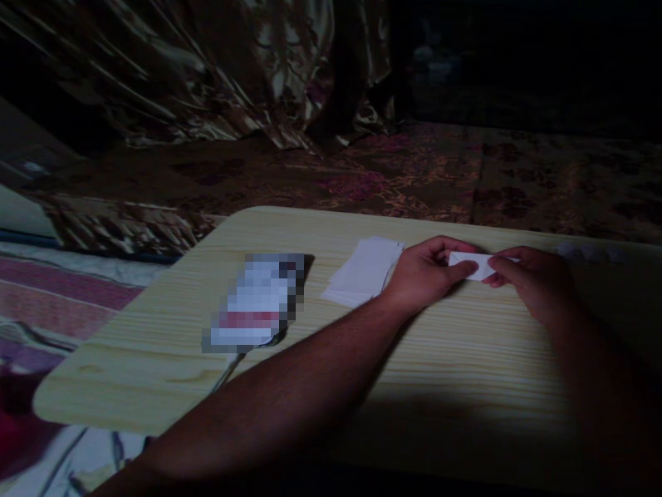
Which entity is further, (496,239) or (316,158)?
(316,158)

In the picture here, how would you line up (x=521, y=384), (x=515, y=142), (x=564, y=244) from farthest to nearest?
(x=515, y=142)
(x=564, y=244)
(x=521, y=384)

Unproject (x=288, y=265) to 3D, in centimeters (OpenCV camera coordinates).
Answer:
(-5.1, 2.9, 38.9)

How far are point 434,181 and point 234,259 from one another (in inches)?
26.68

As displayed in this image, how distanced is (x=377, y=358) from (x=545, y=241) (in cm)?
33.8

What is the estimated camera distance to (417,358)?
0.870ft

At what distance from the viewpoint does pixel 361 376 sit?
24.7 cm

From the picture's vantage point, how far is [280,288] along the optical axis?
1.250 feet

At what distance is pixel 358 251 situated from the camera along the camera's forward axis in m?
0.409

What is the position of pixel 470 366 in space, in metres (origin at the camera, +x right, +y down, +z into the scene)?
(0.138, 0.164, 0.238)

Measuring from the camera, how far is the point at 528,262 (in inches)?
9.56

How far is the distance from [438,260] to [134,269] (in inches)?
36.91

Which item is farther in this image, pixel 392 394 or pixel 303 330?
pixel 303 330

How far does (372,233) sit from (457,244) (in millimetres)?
172

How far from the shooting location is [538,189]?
0.698 meters

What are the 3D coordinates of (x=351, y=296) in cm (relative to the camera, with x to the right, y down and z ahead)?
(2.5, 8.1, 34.9)

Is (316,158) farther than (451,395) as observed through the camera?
Yes

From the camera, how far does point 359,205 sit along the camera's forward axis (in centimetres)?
78.9

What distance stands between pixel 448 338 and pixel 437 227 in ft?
0.798

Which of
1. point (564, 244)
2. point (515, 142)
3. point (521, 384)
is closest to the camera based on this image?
point (521, 384)

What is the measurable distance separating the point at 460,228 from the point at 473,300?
181mm

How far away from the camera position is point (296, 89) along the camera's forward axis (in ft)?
3.246

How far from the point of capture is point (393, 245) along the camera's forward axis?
403mm
